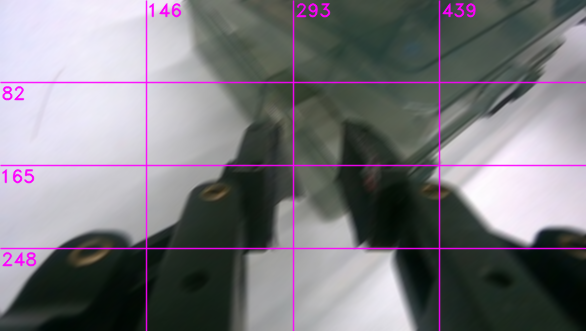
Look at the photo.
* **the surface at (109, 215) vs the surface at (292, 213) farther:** The surface at (292, 213)
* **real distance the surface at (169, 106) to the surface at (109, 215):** 3.2 in
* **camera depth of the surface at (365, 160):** 3.6 in
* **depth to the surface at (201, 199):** 2.9 in
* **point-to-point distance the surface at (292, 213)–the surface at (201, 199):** 5.3 in
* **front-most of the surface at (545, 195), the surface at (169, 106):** The surface at (169, 106)
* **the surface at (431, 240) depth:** 2.5 in
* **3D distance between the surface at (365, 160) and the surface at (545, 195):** 11.0 in
